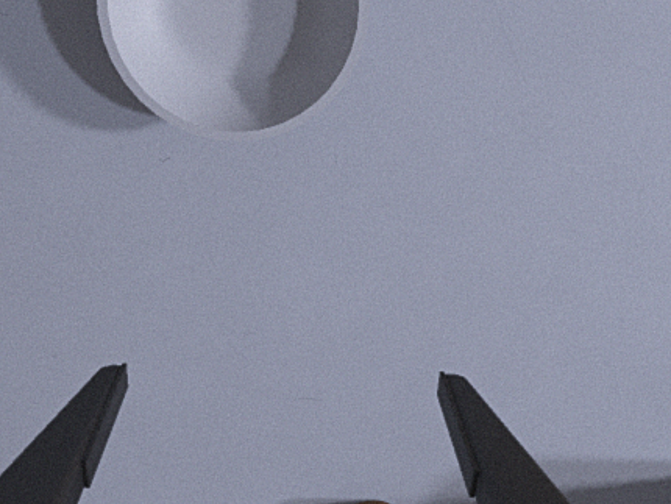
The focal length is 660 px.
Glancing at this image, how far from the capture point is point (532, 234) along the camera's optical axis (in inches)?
9.50

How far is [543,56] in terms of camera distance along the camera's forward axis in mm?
214

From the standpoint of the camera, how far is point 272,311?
0.25 m

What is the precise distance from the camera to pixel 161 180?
0.22 m

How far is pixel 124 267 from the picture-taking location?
0.776 ft

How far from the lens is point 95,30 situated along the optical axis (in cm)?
20.0

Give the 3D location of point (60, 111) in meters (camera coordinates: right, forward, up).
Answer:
(-0.090, 0.210, 0.046)

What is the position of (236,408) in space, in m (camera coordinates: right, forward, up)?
(-0.040, 0.267, -0.062)

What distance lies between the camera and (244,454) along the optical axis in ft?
0.91

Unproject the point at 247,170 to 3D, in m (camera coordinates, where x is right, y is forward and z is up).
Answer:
(-0.030, 0.224, 0.028)

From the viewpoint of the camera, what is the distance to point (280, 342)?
0.25 meters

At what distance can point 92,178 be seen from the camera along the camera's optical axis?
0.22 metres
